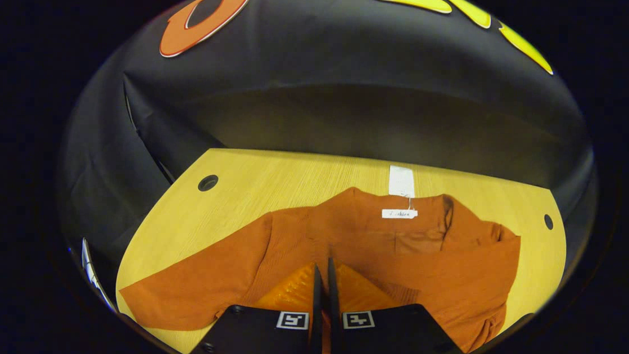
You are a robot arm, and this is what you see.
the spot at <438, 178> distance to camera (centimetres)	31
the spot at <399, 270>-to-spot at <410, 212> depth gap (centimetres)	8
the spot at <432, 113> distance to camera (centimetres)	22
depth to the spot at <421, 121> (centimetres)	25
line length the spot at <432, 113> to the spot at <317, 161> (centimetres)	25
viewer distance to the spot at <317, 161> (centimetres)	39
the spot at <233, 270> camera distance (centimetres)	20
